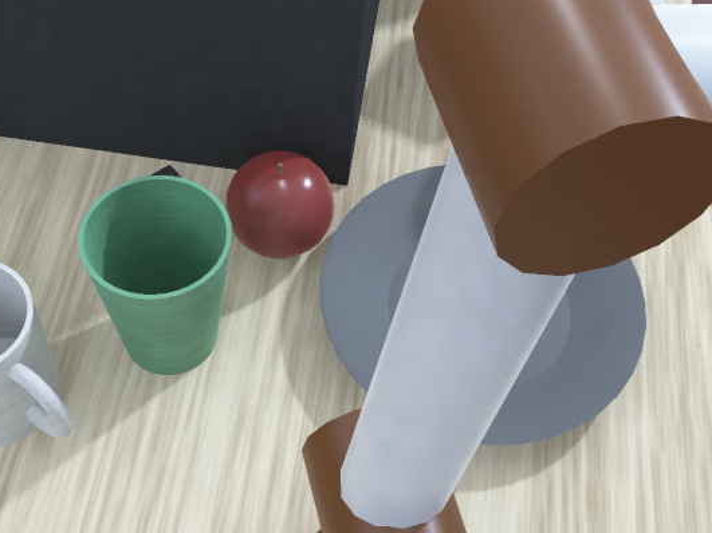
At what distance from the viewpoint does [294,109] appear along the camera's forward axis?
0.725 m

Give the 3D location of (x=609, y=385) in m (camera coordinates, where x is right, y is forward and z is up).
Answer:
(0.162, 0.686, -0.076)

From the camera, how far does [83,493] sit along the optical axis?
2.131ft

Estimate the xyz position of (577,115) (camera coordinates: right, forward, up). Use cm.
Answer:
(4.9, 23.6, 3.4)

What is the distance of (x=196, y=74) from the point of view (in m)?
0.709

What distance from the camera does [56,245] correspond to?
2.440ft

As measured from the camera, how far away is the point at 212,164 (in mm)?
787

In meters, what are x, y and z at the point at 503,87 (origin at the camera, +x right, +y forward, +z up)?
(0.035, 0.250, 0.042)

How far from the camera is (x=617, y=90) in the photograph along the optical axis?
0.776 feet

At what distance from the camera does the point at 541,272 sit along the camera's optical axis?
10.91 inches

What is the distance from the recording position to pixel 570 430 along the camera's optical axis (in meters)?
0.664

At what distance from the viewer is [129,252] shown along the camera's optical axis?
67.4cm
